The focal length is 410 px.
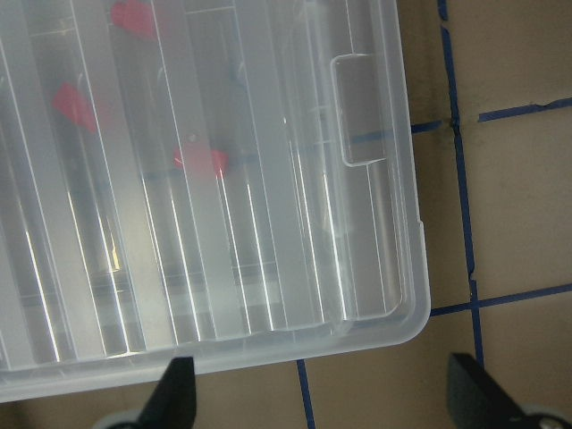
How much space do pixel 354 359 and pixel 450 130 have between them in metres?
0.32

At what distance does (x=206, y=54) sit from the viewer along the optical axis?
422 millimetres

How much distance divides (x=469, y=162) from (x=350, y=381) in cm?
32.3

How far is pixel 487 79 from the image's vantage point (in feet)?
1.63

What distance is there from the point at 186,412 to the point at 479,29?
20.52 inches

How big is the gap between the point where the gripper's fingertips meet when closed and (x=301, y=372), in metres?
0.42

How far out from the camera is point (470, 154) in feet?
1.68

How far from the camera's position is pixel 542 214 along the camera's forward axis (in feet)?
1.72

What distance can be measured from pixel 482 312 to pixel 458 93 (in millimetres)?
283

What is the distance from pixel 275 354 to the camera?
1.270ft

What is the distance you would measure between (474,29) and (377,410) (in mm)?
501

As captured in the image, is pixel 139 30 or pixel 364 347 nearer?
pixel 364 347

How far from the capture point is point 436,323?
0.54m

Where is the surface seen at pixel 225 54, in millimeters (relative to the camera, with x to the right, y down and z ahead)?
(-67, -161, 422)

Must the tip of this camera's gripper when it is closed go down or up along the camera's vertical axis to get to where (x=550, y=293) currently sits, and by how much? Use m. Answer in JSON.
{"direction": "down", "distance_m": 0.048}

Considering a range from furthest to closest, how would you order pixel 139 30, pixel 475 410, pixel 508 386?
1. pixel 508 386
2. pixel 139 30
3. pixel 475 410

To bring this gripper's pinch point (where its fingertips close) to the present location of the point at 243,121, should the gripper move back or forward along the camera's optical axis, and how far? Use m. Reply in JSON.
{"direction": "forward", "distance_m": 0.271}

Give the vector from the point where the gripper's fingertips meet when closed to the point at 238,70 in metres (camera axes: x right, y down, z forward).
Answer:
(-0.065, -0.205, 0.264)

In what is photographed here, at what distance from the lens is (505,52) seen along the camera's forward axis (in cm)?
49.4

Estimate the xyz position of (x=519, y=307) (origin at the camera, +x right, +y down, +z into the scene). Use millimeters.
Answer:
(301, 126, 543)

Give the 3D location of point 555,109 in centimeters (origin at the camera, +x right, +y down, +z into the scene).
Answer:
(32.5, -12.6, 50.6)

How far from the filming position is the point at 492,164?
51.4 cm

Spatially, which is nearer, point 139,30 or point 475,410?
point 475,410

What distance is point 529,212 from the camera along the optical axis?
20.64 inches

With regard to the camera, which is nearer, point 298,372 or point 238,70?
point 238,70

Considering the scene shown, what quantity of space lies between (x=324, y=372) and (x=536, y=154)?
0.39 metres

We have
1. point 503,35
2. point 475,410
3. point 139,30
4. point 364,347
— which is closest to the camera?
point 475,410
